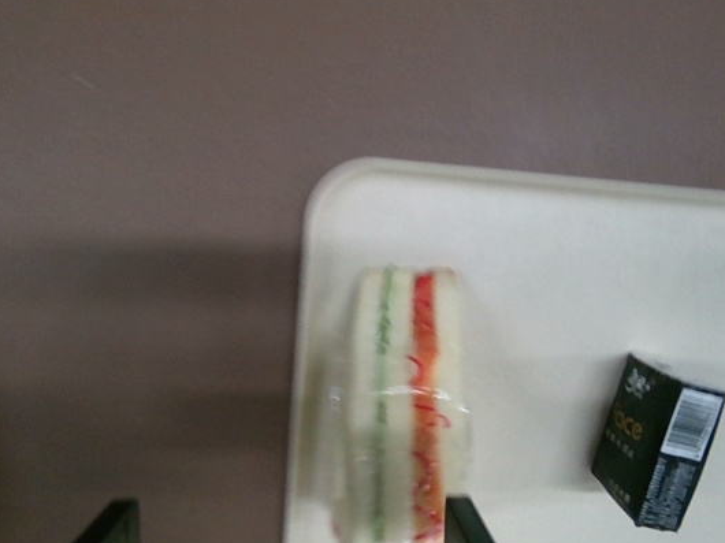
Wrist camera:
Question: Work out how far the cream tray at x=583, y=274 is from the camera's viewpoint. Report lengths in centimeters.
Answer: 28.2 centimeters.

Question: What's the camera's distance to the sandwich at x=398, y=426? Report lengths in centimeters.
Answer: It's about 21.3 centimeters away.

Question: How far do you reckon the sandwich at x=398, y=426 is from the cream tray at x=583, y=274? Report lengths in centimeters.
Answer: 13.9 centimeters or so.

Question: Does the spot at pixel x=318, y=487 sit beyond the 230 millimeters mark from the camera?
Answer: Yes.

